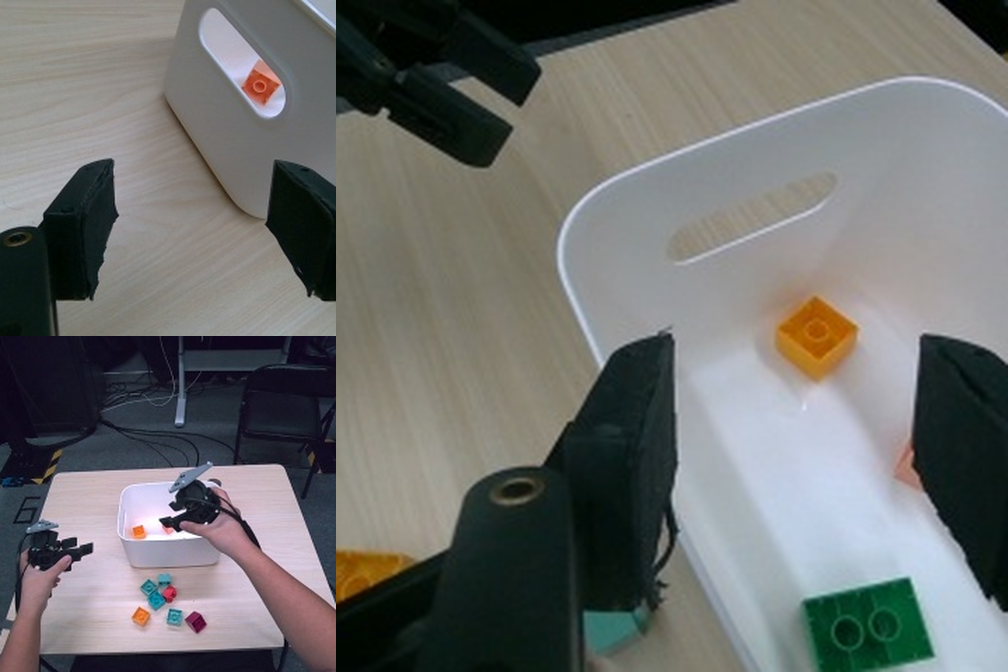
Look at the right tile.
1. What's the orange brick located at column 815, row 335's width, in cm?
3.6 centimetres
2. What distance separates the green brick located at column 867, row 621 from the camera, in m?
0.256 metres
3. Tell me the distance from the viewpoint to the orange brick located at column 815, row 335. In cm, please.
33.4 centimetres
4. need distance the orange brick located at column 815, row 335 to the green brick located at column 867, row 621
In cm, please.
14.4 centimetres
